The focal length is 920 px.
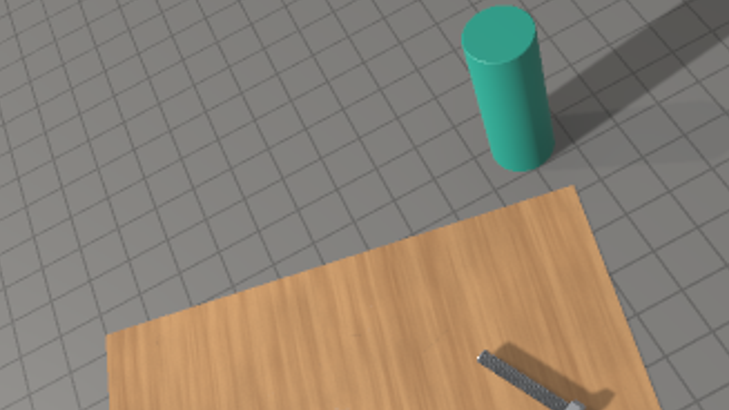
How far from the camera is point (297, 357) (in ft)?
1.23

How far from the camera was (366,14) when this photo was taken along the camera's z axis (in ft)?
1.52

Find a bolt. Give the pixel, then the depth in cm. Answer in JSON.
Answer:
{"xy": [536, 391], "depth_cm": 33.3}

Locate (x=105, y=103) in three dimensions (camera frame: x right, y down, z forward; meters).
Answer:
(-0.132, -0.052, 0.481)

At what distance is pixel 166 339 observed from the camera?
1.303 feet

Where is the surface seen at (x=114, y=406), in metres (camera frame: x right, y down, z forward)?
(-0.105, 0.085, 0.387)

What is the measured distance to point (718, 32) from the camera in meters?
0.40

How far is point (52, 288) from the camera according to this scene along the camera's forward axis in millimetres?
429

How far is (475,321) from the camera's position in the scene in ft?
1.19

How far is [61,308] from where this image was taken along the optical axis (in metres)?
0.42

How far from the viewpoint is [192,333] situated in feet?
1.30

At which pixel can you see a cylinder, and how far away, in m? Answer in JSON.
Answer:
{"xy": [509, 85], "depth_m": 0.343}
